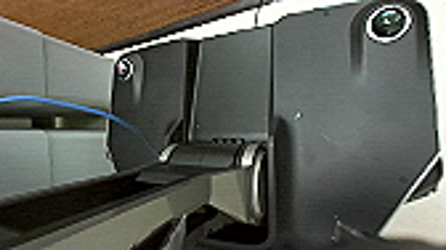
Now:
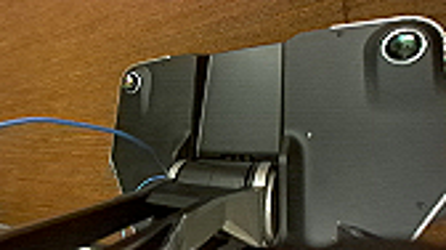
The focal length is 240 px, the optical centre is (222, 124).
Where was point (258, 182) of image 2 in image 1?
[246, 161]
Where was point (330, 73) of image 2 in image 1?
[317, 53]
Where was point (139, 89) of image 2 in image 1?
[131, 76]
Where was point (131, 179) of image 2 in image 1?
[126, 165]
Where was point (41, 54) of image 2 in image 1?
hidden
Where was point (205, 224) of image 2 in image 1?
[191, 198]
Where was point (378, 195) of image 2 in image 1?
[363, 171]
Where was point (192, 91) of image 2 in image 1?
[183, 77]
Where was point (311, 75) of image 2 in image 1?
[299, 56]
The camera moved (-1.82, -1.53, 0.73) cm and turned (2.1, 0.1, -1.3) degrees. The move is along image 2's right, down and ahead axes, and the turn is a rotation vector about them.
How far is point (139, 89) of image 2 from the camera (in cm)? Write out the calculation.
Same point in image 1: (131, 76)
Lens distortion: small
Without the rotation = (131, 76) rotated by (-2.1, -0.1, 1.3) degrees = (132, 83)
Disparity in x = 132 - 139 = -7 px, too small to triangulate
Depth ~ 57.5 cm
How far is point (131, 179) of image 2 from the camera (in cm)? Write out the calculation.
Same point in image 1: (126, 165)
Lens distortion: small
Without the rotation = (126, 165) rotated by (-2.1, -0.1, 1.3) degrees = (124, 172)
Disparity in x = 124 - 131 = -7 px, too small to triangulate
Depth ~ 55.3 cm
